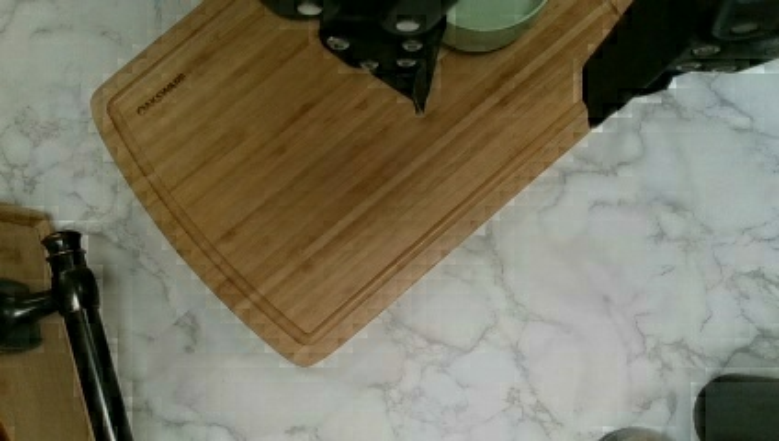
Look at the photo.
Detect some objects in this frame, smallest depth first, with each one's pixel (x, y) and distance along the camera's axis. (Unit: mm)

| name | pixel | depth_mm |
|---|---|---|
| black plastic object | [21, 311] | 377 |
| black plastic object | [74, 287] | 379 |
| wooden cutting board | [41, 399] | 390 |
| wooden cutting board | [300, 188] | 462 |

